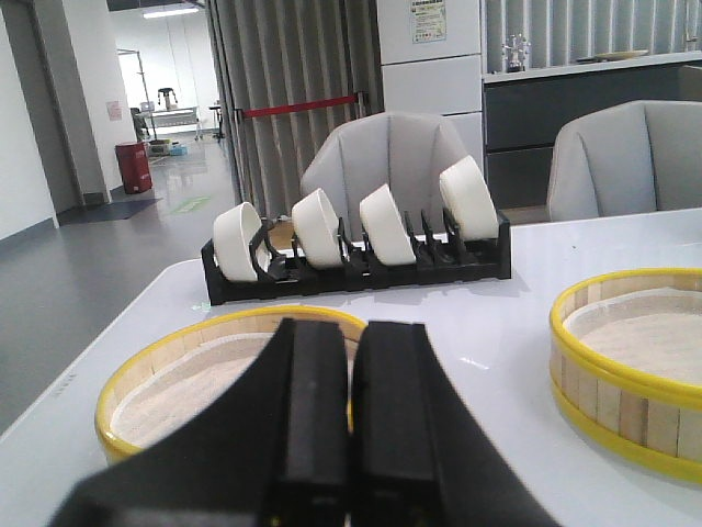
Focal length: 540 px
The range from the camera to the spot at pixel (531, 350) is 20.9 in.
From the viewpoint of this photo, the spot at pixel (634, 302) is 20.3 in away.
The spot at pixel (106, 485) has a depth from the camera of 2.5 in.
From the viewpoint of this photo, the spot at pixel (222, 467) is 2.7 in away.
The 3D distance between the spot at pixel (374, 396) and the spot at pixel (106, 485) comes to 1.6 in.
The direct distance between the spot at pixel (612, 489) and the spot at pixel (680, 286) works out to 9.6 in.
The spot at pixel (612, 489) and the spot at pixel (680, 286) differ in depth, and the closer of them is the spot at pixel (612, 489).
